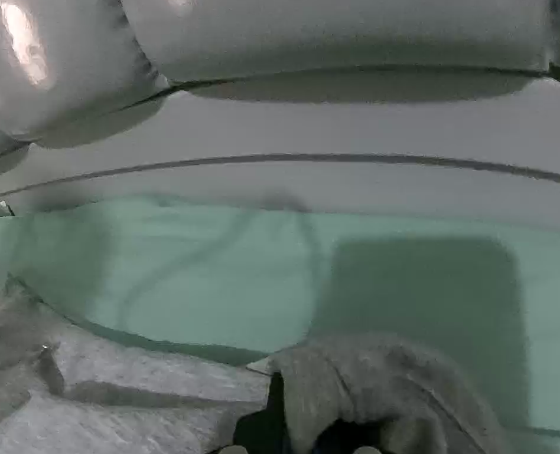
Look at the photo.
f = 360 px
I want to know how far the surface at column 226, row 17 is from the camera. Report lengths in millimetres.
123 millimetres or so.
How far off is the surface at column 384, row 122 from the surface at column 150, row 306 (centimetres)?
It's about 14.6 centimetres.
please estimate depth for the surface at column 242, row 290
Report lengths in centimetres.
I'd estimate 17.0 centimetres.
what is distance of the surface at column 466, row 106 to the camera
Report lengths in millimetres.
The camera is 120 millimetres from the surface at column 466, row 106.
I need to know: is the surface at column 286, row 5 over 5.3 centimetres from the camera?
Yes.
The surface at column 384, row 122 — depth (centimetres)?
Looks like 14.1 centimetres.
